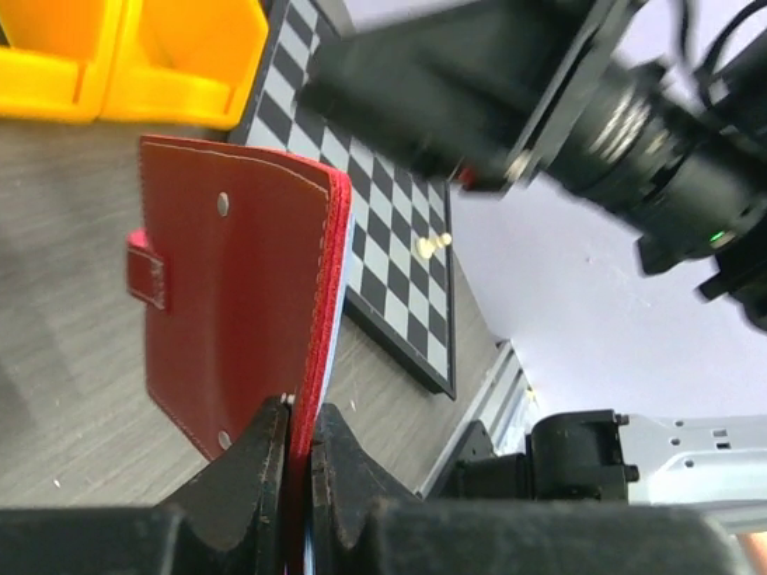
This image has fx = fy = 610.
Relative to the line the gripper points along, is the red cover at 234,258 more than 5 centimeters off? Answer yes or no.
=> No.
Imagine someone sliding the red cover at 234,258 over to the yellow bin at 111,59. Right or left, in the image?
=> Left.
Relative to the red cover at 234,258, is the yellow bin at 111,59 closer to or farther from the camera?
=> Farther.
In the image, to move the yellow bin at 111,59 to the red cover at 234,258, is the direction down or up?
=> Down.
